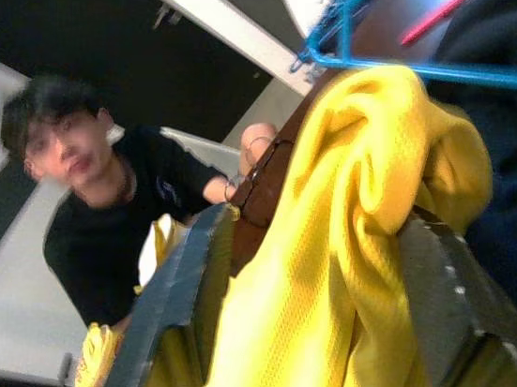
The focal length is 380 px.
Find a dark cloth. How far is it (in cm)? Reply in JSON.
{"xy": [93, 245], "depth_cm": 89.8}
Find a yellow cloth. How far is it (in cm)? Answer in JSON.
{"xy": [314, 318], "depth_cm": 11.6}
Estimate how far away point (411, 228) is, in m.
0.10
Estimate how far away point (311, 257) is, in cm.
11.7
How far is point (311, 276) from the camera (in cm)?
11.8
